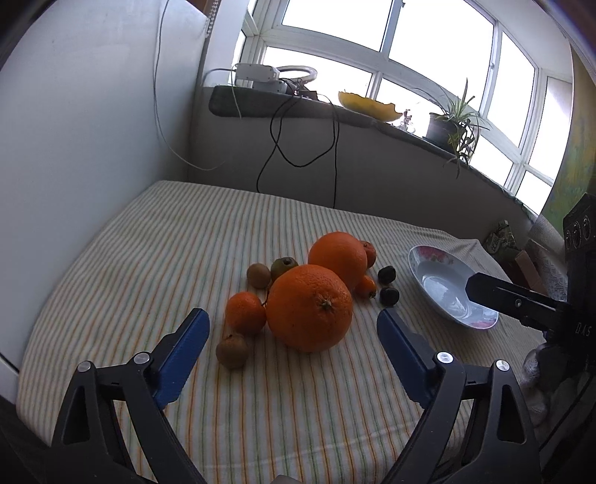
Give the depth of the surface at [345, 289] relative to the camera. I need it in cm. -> 19cm
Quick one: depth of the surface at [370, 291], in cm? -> 25cm
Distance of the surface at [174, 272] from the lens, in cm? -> 22cm
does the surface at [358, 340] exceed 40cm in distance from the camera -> no
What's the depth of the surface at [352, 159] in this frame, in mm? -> 577mm
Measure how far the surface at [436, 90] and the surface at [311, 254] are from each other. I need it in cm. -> 157cm
